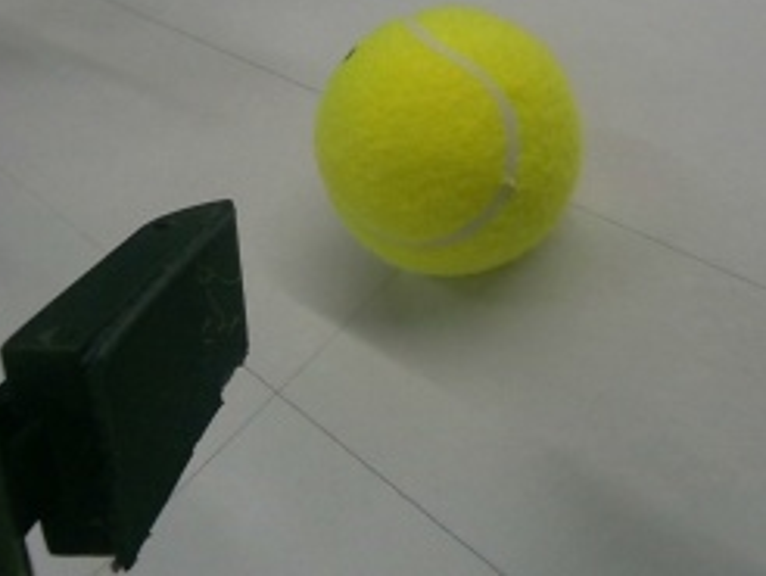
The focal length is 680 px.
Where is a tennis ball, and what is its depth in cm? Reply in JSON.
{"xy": [453, 141], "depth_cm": 14.2}
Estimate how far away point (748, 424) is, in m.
0.149
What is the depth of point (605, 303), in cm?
17.5
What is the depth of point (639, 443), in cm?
14.8
